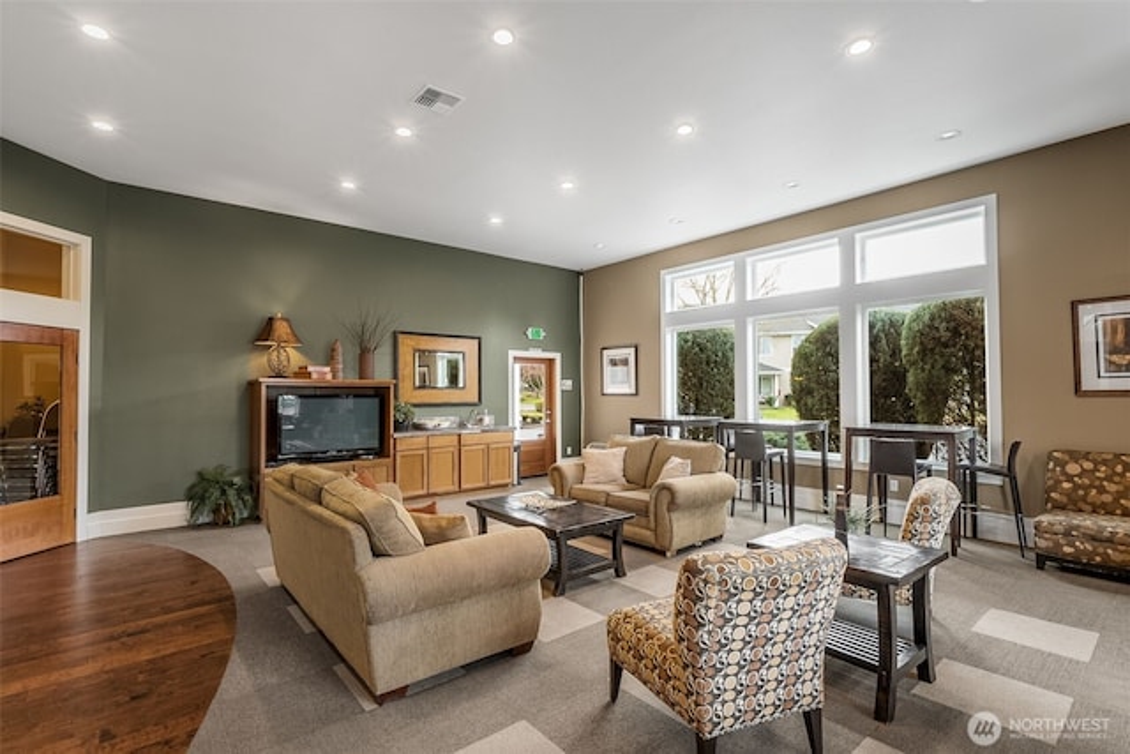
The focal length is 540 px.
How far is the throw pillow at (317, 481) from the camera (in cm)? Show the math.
Edge pixels: (291, 475), (345, 475)
Physical size ≈ 31.5 cm
Size in the image = 345 - 291 = 54 px
Distance from the camera = focal length × physical size / size in the image = 540 × 31.5 / 54 = 315.0 cm
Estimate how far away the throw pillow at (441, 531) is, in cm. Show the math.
Edge pixels: (417, 528), (472, 529)
Physical size ≈ 28.5 cm
Size in the image = √((472 - 417)² + (529 - 528)²) = 55 px
Distance from the camera = focal length × physical size / size in the image = 540 × 28.5 / 55 = 279.8 cm
